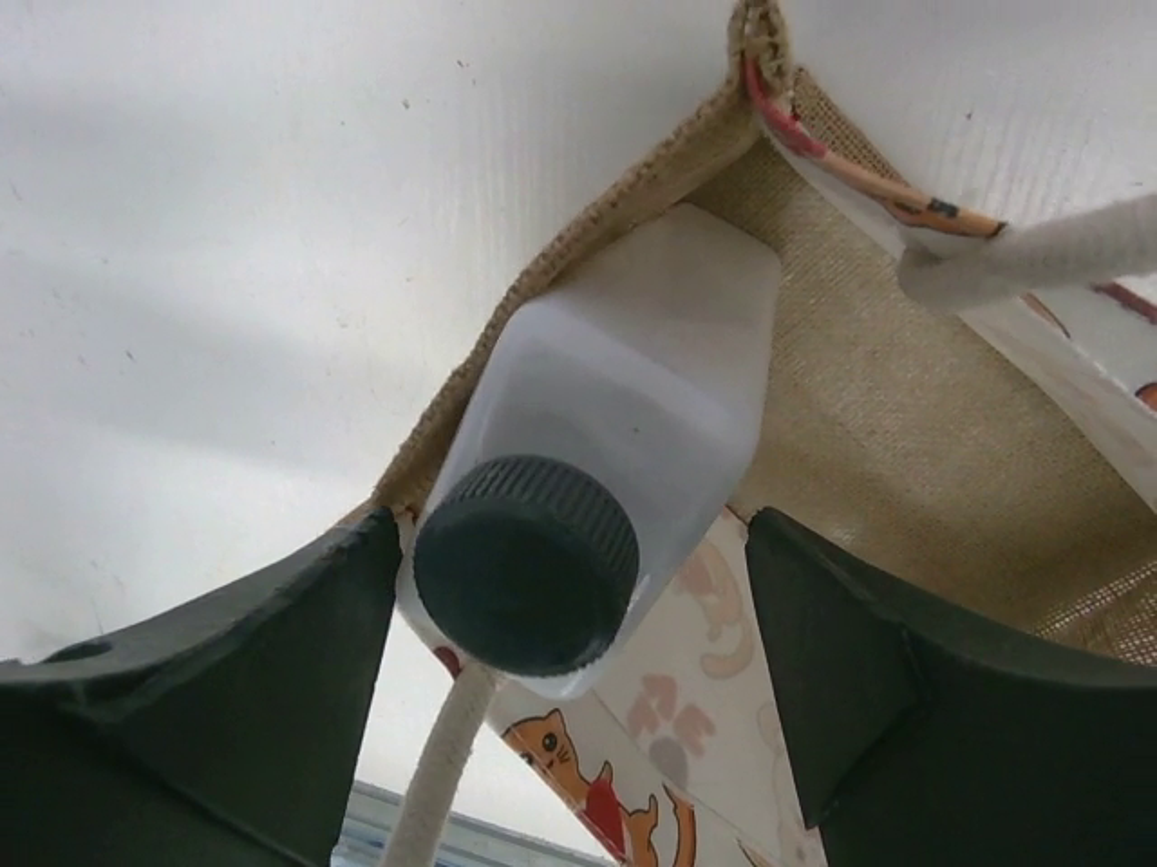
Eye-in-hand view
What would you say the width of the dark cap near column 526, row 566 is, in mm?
about 34 mm

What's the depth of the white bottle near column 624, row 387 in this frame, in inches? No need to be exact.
about 4 in

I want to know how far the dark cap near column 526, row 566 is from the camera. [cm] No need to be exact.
about 11 cm

